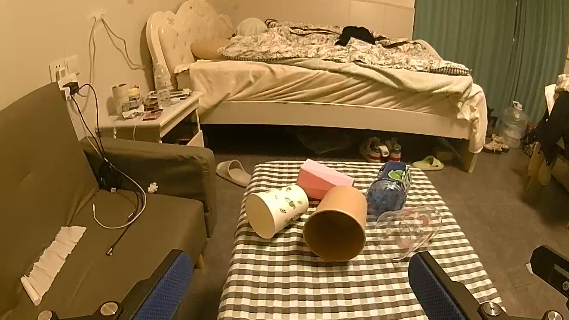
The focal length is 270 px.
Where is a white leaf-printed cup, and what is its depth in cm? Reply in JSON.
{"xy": [277, 210], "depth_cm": 37.1}
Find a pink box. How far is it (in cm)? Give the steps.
Pixel: (324, 177)
Endpoints: (316, 199), (330, 167)
Apparent size = √((330 − 316)² + (199 − 167)²) = 35 px
Actual size ≈ 6.1 cm
Distance = focal length × actual size / apparent size = 270 × 6.1 / 35 = 47.1 cm
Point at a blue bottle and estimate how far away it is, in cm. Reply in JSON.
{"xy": [388, 188], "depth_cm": 42.7}
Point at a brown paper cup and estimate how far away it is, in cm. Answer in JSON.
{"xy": [337, 223], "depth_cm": 38.7}
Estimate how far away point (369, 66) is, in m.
1.359
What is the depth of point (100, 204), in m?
0.723
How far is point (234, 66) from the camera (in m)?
1.384
